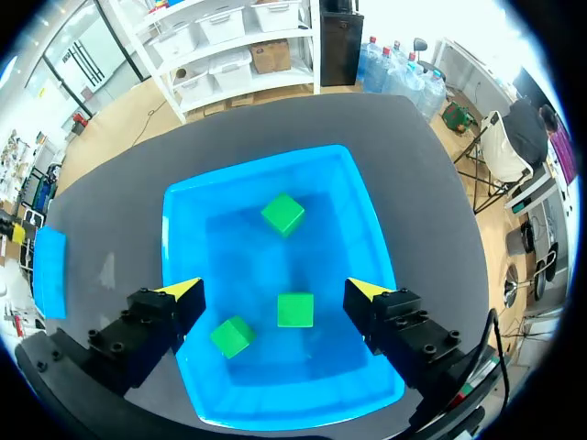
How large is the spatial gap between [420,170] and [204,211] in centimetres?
28.7

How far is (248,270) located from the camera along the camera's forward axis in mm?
195

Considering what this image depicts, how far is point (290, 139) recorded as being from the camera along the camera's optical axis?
0.828ft

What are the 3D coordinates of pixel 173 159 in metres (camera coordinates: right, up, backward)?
(-0.174, 0.089, -0.269)

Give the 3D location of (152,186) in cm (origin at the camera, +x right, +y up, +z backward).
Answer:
(-20.5, 4.4, -25.7)

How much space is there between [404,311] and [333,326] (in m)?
0.127

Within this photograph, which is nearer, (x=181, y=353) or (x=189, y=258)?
(x=181, y=353)

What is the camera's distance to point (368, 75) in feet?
3.633

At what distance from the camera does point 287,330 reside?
17.1cm

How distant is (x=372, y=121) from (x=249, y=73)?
121.2 centimetres

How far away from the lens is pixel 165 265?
0.138m

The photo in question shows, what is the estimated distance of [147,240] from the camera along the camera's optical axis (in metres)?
0.225

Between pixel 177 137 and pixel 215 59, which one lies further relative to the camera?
pixel 215 59

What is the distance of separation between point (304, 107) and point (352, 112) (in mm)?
78

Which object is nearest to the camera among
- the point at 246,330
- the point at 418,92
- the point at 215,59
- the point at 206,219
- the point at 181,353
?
the point at 181,353

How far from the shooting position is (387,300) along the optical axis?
6.9 cm

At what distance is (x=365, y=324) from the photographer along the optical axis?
3.06 inches

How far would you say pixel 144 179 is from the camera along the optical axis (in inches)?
10.45

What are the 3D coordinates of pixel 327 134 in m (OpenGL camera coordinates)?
(0.064, 0.112, -0.250)

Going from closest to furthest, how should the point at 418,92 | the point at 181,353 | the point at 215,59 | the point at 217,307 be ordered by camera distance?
the point at 181,353, the point at 217,307, the point at 418,92, the point at 215,59

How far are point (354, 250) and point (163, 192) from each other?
0.263 meters

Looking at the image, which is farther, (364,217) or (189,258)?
(189,258)

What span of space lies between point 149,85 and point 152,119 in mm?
1218
